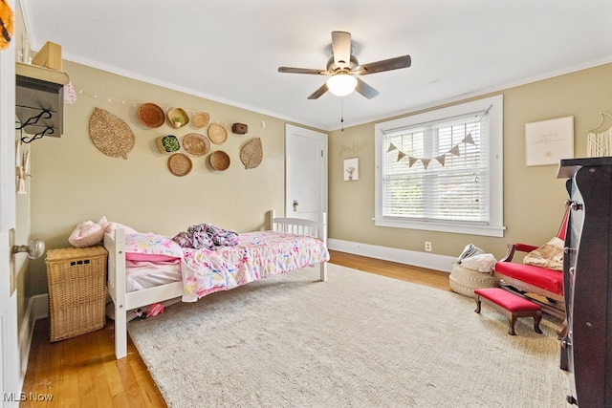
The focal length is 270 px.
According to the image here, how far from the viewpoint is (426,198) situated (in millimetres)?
3869

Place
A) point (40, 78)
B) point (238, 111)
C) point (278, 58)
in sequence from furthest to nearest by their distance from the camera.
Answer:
1. point (238, 111)
2. point (278, 58)
3. point (40, 78)

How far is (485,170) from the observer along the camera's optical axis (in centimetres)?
335

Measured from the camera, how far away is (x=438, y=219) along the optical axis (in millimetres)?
3734

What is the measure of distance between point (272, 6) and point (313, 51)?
2.09 feet

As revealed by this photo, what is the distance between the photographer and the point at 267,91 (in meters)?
3.35

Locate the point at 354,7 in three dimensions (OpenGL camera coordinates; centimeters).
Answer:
(34, 138, -186)

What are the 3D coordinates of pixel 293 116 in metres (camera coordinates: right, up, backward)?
(-0.21, 1.46, -4.41)

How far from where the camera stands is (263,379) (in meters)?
1.53

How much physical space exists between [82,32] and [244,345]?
110 inches

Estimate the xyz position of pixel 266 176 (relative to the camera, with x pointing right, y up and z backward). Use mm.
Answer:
(-626, 437, -4191)

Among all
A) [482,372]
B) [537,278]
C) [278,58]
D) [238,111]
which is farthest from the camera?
[238,111]

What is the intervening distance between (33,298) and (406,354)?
3058mm

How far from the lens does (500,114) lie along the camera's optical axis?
3195 millimetres

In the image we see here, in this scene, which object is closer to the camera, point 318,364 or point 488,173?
point 318,364

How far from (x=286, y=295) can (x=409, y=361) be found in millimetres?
1391

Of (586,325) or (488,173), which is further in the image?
(488,173)

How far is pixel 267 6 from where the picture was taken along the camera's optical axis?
73.4 inches

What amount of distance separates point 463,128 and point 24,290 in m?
4.86

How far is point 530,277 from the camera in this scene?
221 centimetres

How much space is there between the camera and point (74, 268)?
1.97m

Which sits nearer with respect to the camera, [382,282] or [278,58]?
[278,58]

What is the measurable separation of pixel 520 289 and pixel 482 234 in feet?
3.78
